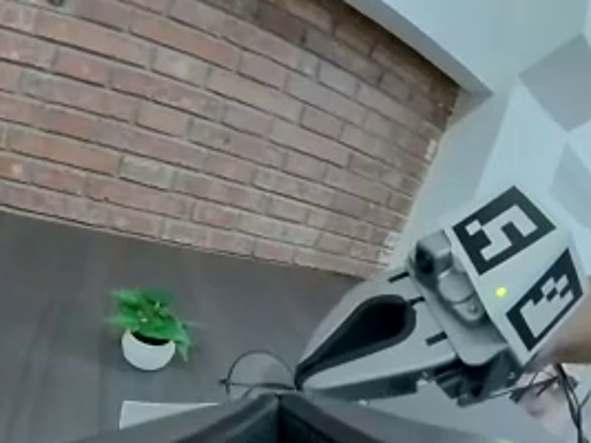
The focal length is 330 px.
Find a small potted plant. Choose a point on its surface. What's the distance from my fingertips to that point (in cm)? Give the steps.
Where the fingertips would meet: pixel (292, 384), depth ~ 11.0 cm
Small potted plant: pixel (144, 317), depth ~ 36.7 cm
Forward = object depth - fingertip depth = 36.7 - 11.0 = 25.7 cm
Right of the fingertips ~ -15.3 cm
Down from the fingertips ~ 4.8 cm
Total distance = sqrt(forward**2 + right**2 + down**2) = sqrt(25.7**2 + (-15.3)**2 + 4.8**2) = 30.3 cm
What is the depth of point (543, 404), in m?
2.23
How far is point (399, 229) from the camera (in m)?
1.05
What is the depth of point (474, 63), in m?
0.76
